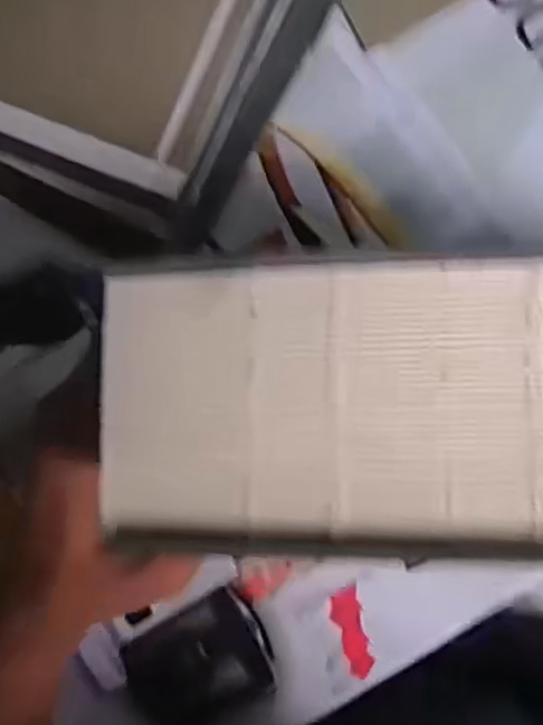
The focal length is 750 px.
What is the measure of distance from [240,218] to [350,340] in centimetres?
18.2

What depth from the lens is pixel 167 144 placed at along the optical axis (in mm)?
356

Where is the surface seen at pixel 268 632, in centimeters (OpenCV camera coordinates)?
(-0.1, 12.6, 35.6)

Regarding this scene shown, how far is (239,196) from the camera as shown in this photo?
14.39 inches

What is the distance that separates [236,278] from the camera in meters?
0.205

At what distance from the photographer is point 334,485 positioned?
0.199 m

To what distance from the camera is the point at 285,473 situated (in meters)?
0.202

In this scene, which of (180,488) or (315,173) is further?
(315,173)

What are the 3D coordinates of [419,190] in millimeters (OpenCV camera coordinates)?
(71, -82, 352)

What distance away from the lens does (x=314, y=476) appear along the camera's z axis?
200mm

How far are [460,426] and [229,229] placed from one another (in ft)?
0.665

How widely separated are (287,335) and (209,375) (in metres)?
0.024

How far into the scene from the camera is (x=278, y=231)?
0.363 metres

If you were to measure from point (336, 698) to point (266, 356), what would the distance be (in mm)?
217

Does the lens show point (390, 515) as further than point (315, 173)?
No

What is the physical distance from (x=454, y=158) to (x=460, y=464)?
0.675ft

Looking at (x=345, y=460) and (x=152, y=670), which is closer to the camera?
(x=345, y=460)

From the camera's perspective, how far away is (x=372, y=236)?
13.59 inches

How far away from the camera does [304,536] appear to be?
0.661ft

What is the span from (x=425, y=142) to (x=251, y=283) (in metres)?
0.191

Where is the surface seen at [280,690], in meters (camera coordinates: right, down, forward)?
(0.005, 0.152, 0.354)
